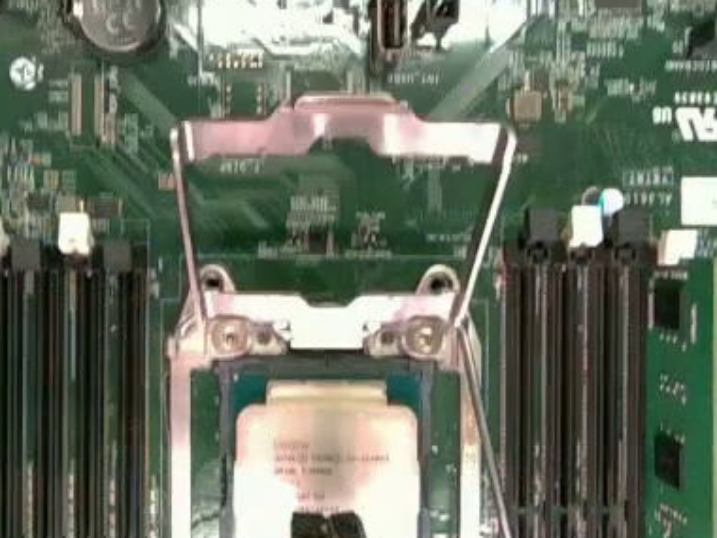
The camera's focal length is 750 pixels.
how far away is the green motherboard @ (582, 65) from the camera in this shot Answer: 19.1 centimetres
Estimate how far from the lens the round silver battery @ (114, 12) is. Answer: 17.3 centimetres
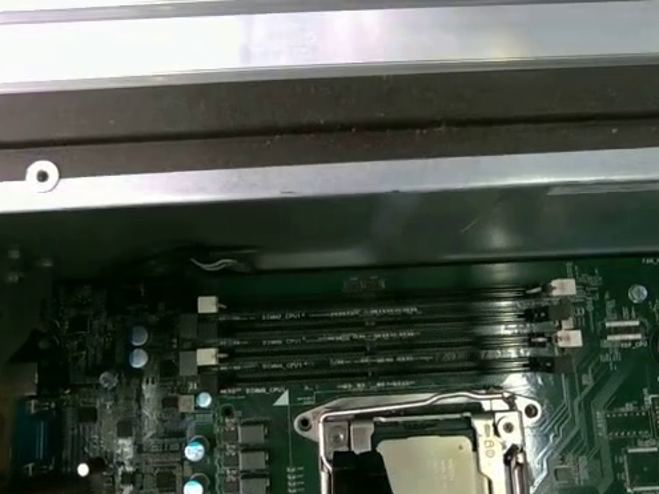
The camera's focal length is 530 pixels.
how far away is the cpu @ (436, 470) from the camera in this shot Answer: 20.6 centimetres
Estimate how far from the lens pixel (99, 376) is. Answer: 21.8 centimetres
